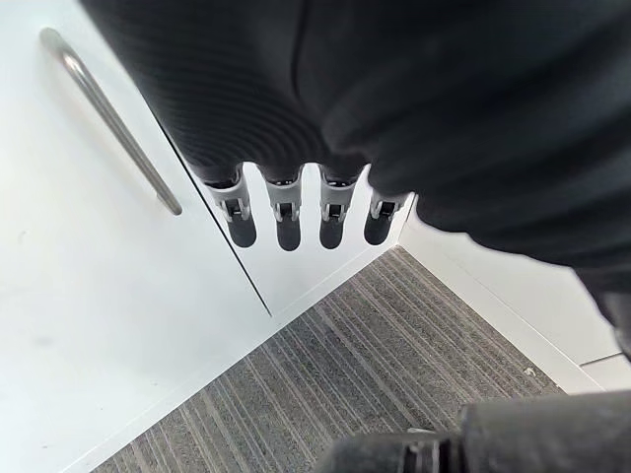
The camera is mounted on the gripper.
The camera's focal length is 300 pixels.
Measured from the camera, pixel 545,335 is 21.1 inches away.
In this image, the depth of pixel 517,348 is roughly 23.9 inches.
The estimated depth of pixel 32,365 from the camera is 12.6 inches.
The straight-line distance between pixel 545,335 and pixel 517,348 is 3.4 inches.
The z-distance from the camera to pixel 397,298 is 26.6 inches.
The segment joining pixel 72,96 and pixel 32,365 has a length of 11.7 inches.
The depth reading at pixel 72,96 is 8.1 inches.
